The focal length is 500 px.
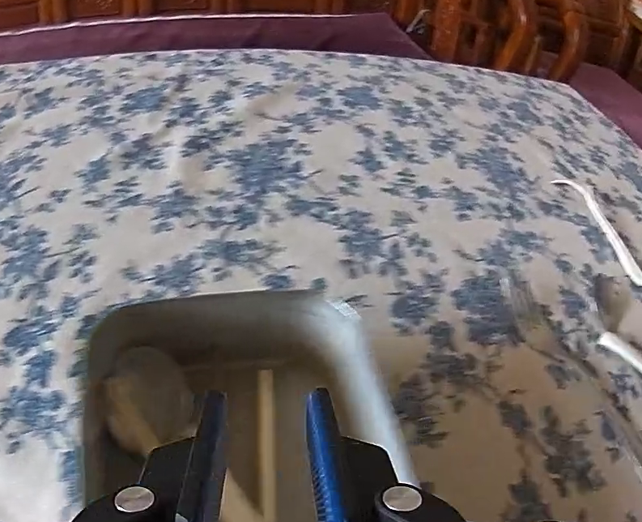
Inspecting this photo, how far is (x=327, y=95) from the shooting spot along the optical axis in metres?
0.527

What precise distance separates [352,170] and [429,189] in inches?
2.65

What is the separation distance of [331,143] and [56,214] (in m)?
0.248

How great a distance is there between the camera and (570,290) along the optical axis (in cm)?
35.0

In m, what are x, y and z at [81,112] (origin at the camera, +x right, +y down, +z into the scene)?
(-0.236, -0.152, 0.442)

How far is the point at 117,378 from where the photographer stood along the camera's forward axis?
0.215m

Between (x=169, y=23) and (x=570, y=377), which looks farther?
(x=169, y=23)

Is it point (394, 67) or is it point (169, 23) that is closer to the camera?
point (394, 67)

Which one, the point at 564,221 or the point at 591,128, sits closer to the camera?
the point at 564,221

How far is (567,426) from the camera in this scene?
259 millimetres

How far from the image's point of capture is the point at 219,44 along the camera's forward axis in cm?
92.1

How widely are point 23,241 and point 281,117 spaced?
27.1 centimetres

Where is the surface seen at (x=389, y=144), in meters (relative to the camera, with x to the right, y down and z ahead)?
(0.066, -0.110, 0.463)

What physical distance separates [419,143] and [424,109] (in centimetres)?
9.0

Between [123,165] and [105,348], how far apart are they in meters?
0.222

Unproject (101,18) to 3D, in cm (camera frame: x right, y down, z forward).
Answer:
(-53.2, -61.7, 105.5)

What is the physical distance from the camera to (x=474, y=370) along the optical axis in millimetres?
282

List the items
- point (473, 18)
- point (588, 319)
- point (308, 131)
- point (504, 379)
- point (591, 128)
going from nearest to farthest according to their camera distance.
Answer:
1. point (504, 379)
2. point (588, 319)
3. point (308, 131)
4. point (591, 128)
5. point (473, 18)

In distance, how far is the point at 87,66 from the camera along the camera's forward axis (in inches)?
20.91

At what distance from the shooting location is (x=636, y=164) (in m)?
0.562

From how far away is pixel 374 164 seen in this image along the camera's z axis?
0.433m

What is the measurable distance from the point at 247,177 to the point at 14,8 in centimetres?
108.1

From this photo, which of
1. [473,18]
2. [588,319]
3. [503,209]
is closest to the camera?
[588,319]
